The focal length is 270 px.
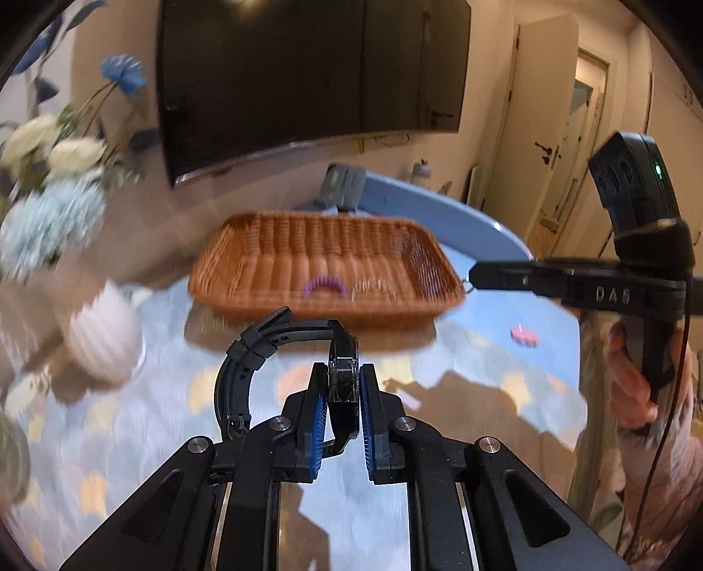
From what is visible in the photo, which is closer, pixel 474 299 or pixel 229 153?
pixel 229 153

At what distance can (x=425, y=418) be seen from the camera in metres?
0.236

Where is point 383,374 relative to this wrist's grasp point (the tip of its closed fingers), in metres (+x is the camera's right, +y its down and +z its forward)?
(0.039, 0.041, 0.140)

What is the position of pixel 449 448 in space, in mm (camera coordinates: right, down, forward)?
(32, 45, 70)

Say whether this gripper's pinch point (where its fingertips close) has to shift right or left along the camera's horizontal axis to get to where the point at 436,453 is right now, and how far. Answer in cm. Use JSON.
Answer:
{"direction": "right", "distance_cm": 2.6}

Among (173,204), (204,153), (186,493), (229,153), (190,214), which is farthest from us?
(190,214)

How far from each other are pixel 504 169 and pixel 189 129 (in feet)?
7.232

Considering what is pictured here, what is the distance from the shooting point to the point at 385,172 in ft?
2.420

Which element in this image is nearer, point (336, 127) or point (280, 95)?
point (280, 95)

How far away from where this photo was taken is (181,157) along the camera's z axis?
204 mm

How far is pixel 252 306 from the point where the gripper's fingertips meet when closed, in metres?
0.136

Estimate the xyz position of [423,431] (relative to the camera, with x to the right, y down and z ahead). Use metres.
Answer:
(0.024, 0.041, 0.075)

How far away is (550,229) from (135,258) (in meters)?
3.576

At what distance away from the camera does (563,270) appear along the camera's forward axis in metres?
0.107

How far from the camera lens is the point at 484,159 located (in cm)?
178.5

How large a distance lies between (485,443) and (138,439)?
0.954 ft

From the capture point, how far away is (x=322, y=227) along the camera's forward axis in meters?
0.378

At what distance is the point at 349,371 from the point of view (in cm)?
9.7

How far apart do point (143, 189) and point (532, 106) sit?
213.4 cm

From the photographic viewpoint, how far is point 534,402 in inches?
9.70

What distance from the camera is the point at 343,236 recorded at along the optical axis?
38.5 cm

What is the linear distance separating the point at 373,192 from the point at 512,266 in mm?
408

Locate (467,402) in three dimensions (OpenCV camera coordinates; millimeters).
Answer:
(127, 107, 248)

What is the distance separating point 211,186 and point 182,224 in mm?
73

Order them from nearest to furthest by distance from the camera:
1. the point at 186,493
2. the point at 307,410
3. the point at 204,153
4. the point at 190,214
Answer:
1. the point at 186,493
2. the point at 307,410
3. the point at 204,153
4. the point at 190,214

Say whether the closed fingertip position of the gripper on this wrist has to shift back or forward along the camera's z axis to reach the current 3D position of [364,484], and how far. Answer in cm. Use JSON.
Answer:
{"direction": "forward", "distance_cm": 5.9}

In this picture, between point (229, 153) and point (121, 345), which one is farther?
point (229, 153)
